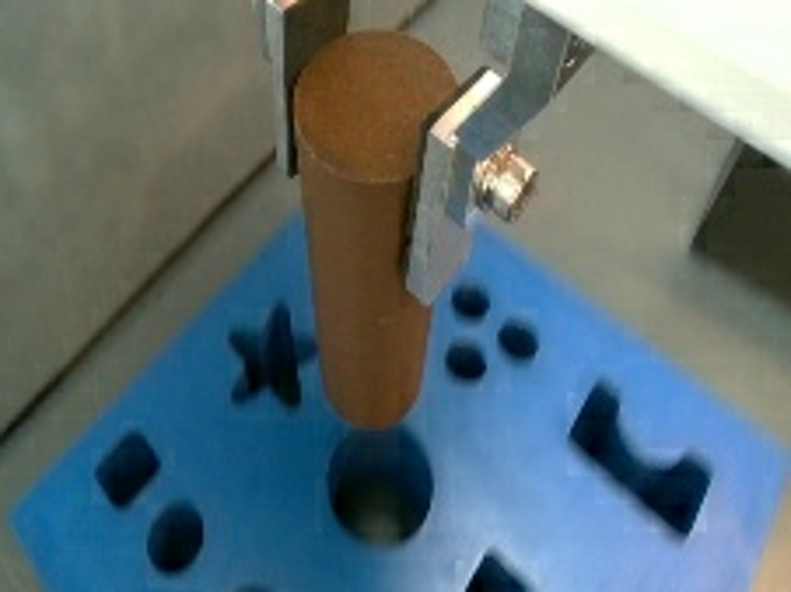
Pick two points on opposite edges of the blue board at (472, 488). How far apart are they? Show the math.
Physical span ≈ 30.7 cm
Edge pixels: (33, 488), (778, 488)
Span in the image = 778 − 33 = 745 px
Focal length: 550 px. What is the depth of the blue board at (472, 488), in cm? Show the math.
Distance = focal length × physical span / span in the image = 550 × 30.7 / 745 = 22.7 cm
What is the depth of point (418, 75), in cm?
14.3
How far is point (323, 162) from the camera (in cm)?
13.2
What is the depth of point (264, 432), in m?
0.239
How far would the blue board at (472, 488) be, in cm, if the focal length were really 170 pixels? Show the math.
Distance = focal length × physical span / span in the image = 170 × 30.7 / 745 = 7.0 cm
